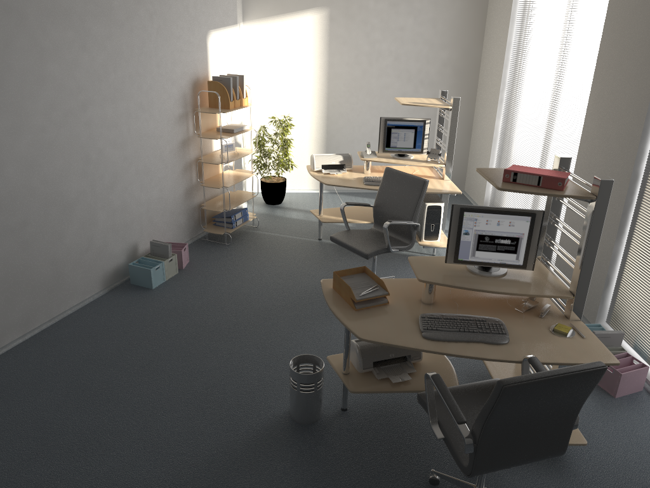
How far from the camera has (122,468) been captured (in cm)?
307

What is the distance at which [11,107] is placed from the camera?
3.78 metres

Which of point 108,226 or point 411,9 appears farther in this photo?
point 411,9

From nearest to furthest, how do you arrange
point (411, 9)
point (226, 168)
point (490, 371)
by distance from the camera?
point (490, 371) < point (226, 168) < point (411, 9)

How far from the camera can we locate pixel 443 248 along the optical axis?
236 inches

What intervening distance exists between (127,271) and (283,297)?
58.2 inches

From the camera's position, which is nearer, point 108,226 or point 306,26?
point 108,226

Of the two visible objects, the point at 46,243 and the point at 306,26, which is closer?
the point at 46,243

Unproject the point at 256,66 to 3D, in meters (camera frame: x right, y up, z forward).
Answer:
(-0.85, 2.21, 7.02)

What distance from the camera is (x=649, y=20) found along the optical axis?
3.85 metres

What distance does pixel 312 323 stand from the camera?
4.52 m

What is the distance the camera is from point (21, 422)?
338 centimetres

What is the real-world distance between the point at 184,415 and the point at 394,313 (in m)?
1.45

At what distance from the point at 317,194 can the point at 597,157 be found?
3.85 m

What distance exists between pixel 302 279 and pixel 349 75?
10.4 ft

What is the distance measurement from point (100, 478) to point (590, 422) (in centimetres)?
291

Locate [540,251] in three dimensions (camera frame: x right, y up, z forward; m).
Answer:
(1.37, -0.05, 3.59)

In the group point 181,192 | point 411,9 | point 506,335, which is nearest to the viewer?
point 506,335

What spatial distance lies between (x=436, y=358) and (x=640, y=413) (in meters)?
1.35

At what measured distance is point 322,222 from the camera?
587 centimetres

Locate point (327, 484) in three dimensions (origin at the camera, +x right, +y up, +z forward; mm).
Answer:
(15, -1283, 3006)

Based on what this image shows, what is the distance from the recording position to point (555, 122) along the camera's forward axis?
5.33 meters

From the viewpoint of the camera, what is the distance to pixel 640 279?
4.05 metres
